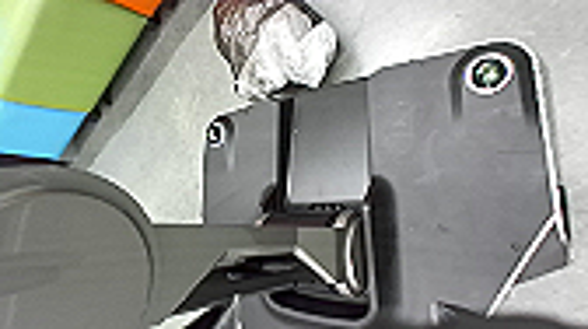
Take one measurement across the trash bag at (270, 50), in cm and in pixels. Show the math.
Actual span ≈ 29.5 cm
Endpoints: (222, 50), (334, 50)
Apparent span = 334 − 222 = 112 px
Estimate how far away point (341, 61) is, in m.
0.868
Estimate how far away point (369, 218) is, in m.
0.457
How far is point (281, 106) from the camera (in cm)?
66.4
